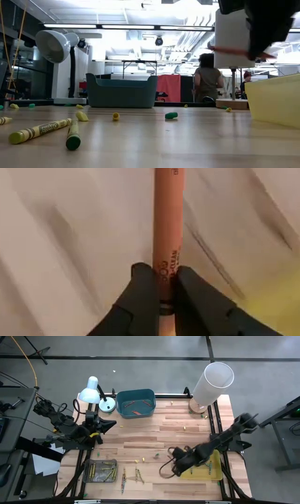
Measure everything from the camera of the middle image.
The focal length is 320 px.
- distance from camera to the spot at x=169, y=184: 3.5 inches.
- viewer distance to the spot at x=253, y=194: 7.5 inches.
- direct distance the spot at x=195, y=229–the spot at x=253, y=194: 1.6 inches.
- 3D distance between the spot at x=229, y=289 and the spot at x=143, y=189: 3.2 inches.
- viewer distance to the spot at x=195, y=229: 7.7 inches.
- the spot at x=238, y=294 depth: 7.7 inches.
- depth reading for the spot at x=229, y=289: 7.8 inches.
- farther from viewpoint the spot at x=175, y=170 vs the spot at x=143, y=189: The spot at x=143, y=189.
